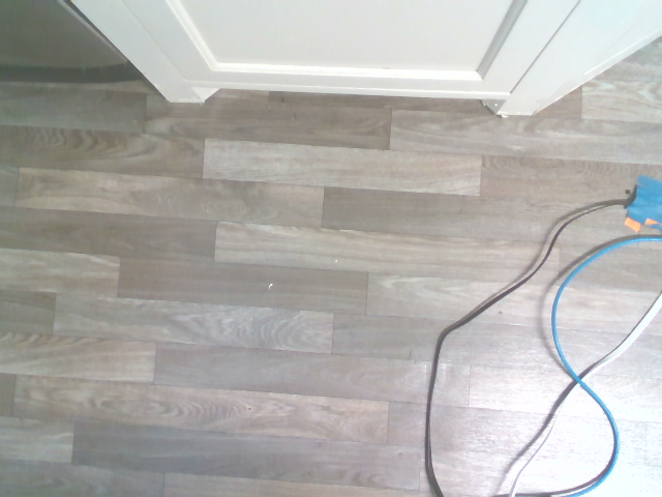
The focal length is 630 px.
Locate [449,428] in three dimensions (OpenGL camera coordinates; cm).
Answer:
(18.2, -28.7, -98.2)

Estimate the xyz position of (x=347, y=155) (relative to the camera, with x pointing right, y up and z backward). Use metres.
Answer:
(0.024, 0.142, -1.011)

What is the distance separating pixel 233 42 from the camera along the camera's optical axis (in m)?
0.80

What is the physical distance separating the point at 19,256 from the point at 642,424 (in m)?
1.02

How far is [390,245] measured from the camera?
3.282ft

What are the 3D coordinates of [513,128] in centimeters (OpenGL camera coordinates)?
(28.9, 18.3, -100.6)

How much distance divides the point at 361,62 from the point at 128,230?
1.510ft

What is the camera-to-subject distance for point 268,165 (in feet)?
3.33

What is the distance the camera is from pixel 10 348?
3.321 ft

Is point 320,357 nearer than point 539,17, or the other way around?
point 539,17

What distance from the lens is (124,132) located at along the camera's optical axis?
1.02 m

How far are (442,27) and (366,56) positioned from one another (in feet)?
0.41

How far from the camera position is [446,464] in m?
0.98

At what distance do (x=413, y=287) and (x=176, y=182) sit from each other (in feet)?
1.37

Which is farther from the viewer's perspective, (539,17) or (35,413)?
(35,413)

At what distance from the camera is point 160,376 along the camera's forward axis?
99.9cm

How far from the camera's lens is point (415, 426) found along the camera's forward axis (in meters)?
0.98

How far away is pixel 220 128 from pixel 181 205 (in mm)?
140

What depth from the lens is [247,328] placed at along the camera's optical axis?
1.00 m

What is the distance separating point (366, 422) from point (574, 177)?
0.51 meters
